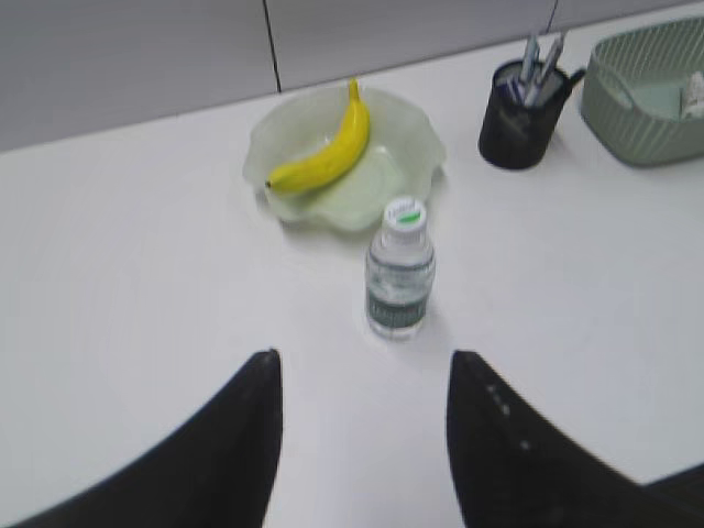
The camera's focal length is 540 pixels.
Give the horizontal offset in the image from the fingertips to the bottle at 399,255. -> 0.031 m right
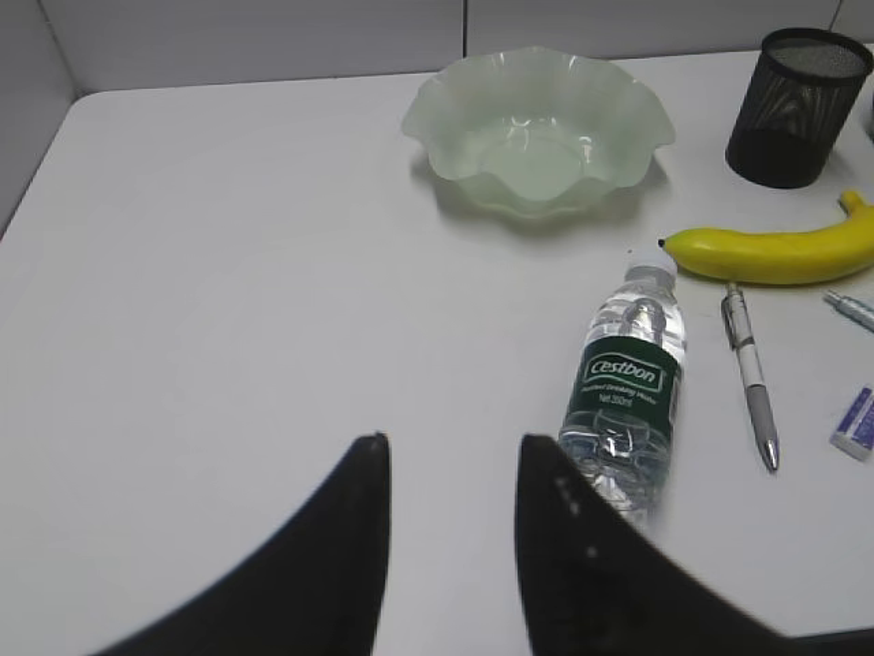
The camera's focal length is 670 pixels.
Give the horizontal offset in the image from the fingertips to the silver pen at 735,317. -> 0.200 m right
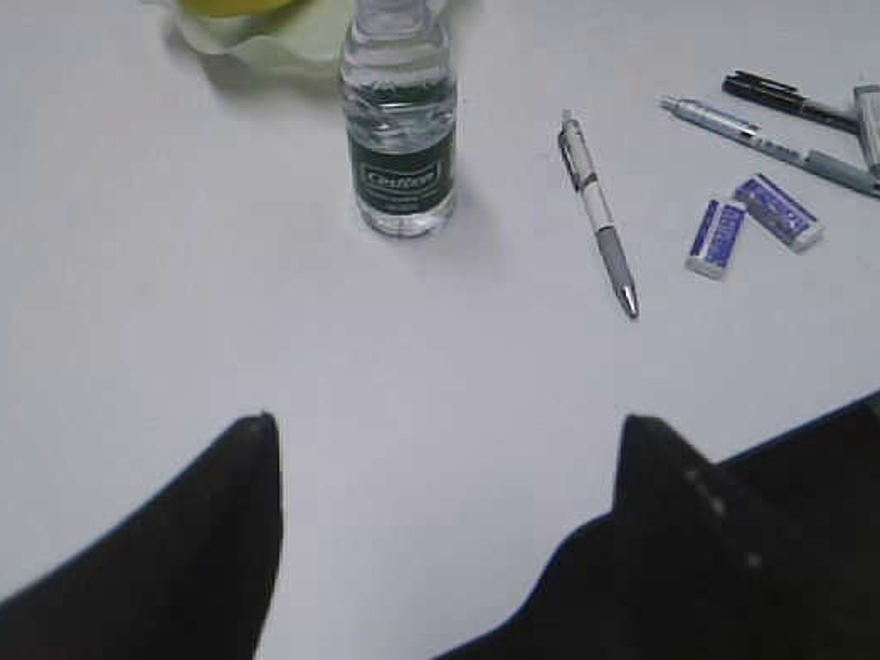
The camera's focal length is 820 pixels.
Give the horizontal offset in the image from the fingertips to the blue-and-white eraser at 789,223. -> 0.198 m right
